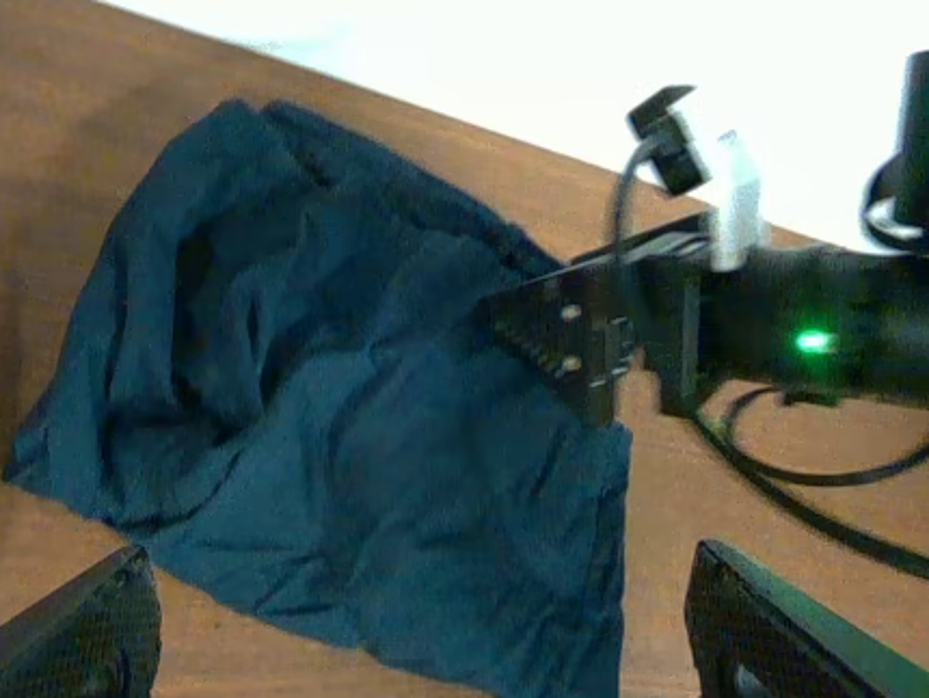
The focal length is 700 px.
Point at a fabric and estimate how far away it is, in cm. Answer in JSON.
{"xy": [288, 420], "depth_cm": 30.7}
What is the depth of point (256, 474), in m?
0.299
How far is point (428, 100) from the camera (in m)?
0.527
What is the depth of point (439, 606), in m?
0.314
